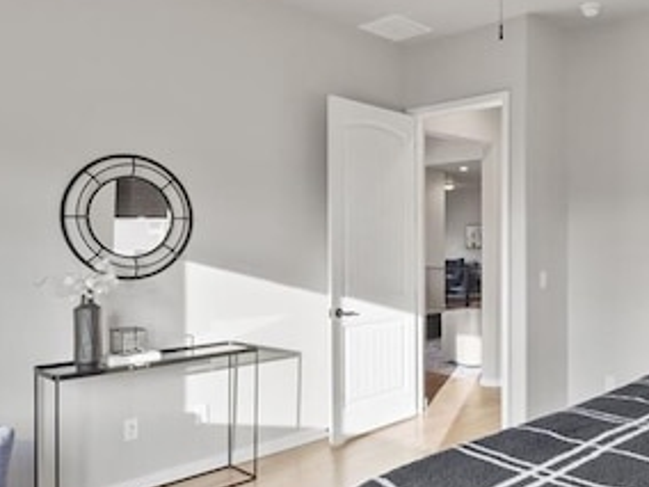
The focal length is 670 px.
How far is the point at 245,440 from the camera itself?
165 inches

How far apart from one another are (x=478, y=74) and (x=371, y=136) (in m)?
0.85

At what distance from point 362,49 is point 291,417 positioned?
2566mm

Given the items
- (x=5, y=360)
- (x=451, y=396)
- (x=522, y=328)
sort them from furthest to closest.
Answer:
1. (x=451, y=396)
2. (x=522, y=328)
3. (x=5, y=360)

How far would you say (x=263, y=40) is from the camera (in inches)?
170

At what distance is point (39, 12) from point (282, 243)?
1.71 meters

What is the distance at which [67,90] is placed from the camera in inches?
142

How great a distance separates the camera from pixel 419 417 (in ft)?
16.2

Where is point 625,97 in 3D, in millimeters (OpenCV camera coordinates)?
(1993, -976, 4174)

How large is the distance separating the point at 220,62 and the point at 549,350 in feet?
8.88

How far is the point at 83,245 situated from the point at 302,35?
1905 mm

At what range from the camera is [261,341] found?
4.25 metres

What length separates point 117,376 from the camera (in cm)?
376

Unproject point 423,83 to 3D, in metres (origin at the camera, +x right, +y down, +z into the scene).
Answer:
(0.75, -1.17, 4.91)

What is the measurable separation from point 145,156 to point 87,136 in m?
0.29

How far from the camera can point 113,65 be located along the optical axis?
376cm

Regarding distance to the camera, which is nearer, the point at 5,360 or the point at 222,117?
the point at 5,360

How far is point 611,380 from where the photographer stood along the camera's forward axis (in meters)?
4.18

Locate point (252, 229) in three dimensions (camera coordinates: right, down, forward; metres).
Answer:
(-0.40, -0.07, 4.23)

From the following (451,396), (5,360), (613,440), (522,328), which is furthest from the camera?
(451,396)

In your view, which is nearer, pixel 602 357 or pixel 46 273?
pixel 46 273

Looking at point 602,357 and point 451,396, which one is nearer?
point 602,357

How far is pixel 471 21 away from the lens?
4.38 m
